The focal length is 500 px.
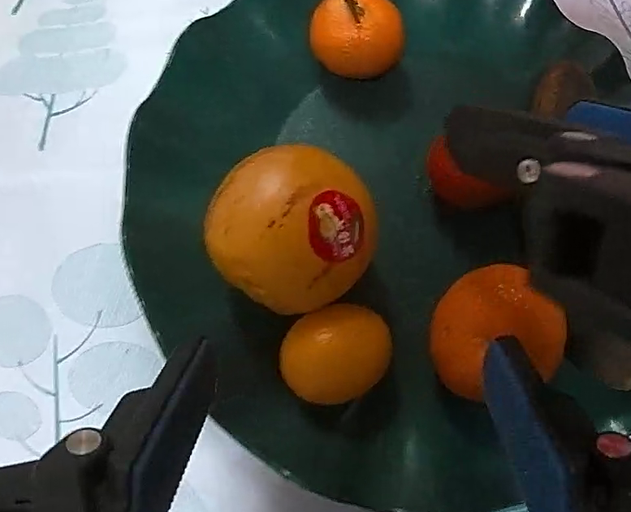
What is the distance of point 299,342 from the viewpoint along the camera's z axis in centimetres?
14.6

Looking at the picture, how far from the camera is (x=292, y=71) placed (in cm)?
20.1

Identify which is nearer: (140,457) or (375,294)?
(140,457)

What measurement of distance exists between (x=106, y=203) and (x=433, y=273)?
13.0 centimetres

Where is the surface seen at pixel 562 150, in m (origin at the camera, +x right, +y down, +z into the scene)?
(0.044, -0.018, 0.080)

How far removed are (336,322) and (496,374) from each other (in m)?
0.053

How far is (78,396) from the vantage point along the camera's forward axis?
0.165 meters

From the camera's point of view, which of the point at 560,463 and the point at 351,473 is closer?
the point at 560,463

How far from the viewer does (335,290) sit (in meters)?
0.145

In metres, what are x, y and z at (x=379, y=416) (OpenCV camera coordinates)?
(0.021, 0.055, 0.163)

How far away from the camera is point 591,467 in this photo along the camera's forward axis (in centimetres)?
7.2

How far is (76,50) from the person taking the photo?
207 mm

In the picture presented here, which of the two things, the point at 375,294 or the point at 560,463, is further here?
the point at 375,294

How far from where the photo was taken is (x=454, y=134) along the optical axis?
12.3cm

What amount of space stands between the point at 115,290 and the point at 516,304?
140mm

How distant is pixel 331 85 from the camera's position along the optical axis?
8.05 inches

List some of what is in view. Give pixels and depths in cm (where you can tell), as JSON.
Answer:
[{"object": "small orange", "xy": [336, 354], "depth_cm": 14.4}, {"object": "red tomato", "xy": [456, 184]}, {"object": "dark green wavy plate", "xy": [217, 91], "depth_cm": 18.7}, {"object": "stemmed mandarin", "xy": [356, 30], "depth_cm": 18.0}]

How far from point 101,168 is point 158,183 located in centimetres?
4.1
